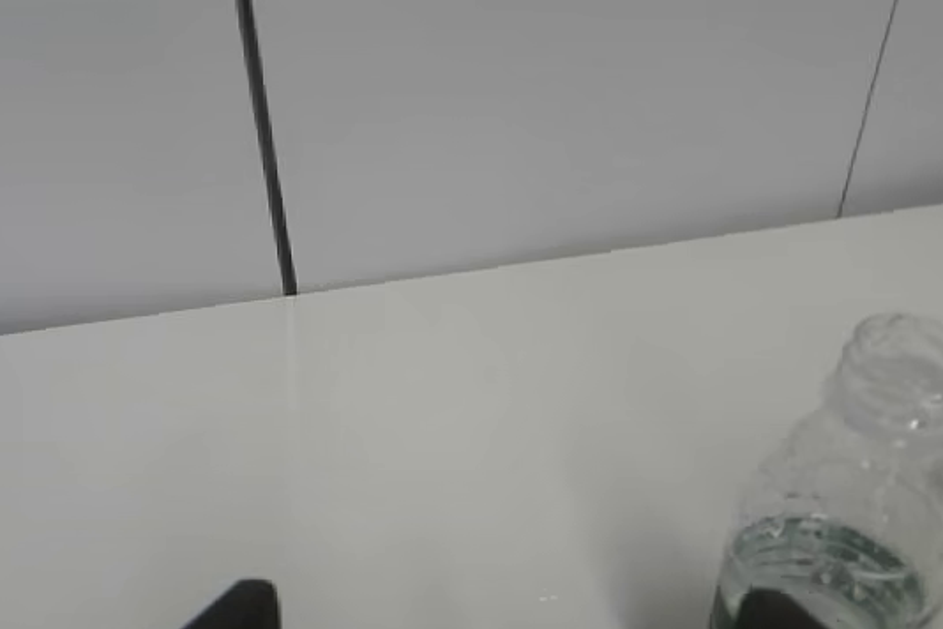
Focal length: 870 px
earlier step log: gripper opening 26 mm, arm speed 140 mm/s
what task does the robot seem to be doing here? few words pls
Probably reaching for or handling a bottle
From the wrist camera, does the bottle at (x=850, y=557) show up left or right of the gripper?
right
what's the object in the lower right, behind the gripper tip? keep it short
Clear open-topped bottle
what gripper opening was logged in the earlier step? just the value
26 mm
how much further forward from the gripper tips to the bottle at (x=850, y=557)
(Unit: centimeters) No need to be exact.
9 centimeters
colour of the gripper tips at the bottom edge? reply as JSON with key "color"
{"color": "black"}
